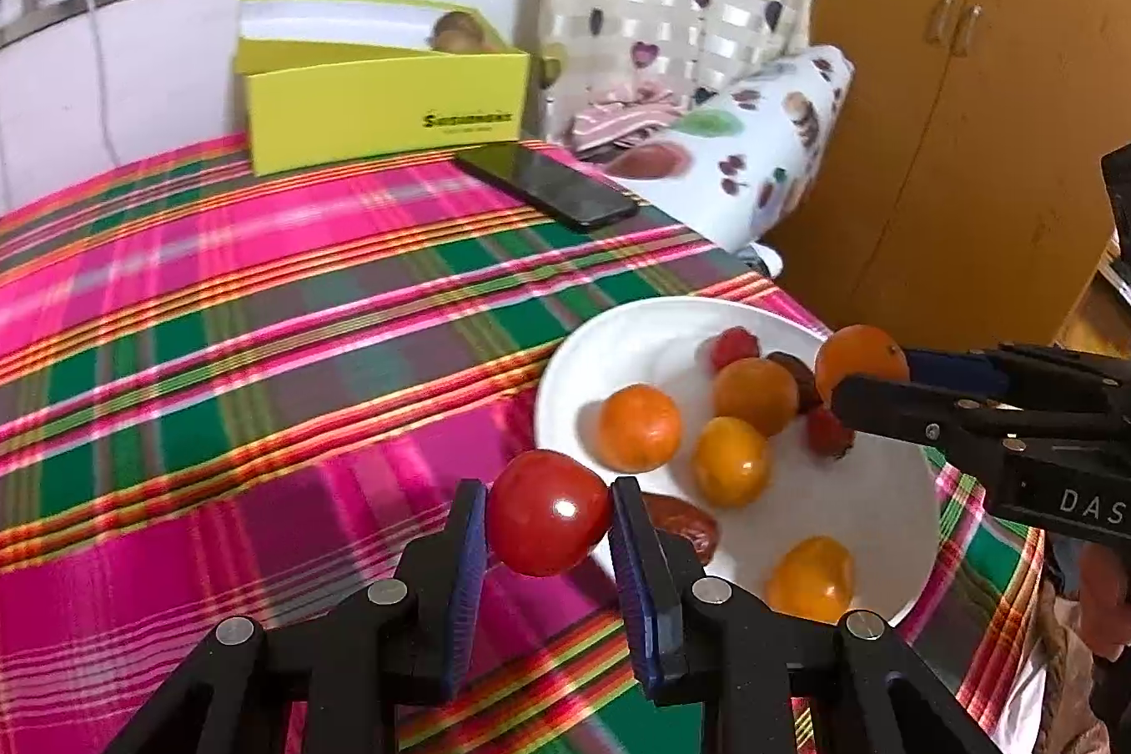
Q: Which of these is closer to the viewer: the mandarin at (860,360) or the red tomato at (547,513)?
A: red tomato
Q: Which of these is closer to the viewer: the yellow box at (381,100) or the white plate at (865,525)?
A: white plate
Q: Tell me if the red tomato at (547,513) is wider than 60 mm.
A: no
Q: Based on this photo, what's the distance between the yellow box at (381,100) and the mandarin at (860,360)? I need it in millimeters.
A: 423
